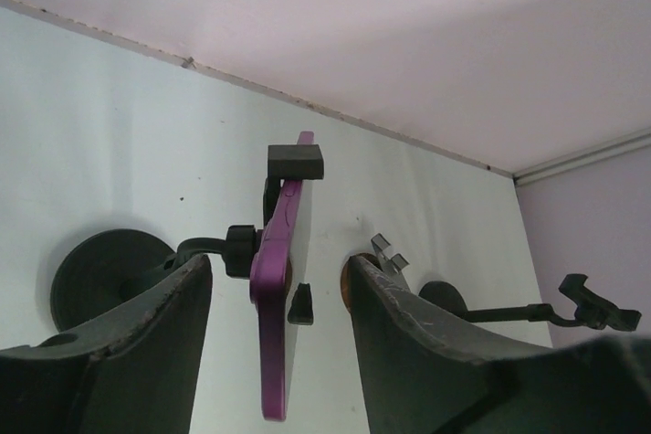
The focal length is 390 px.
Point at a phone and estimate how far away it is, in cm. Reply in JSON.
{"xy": [278, 271], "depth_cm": 11.2}
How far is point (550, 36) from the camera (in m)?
0.453
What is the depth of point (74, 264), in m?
0.314
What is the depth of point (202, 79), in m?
0.451
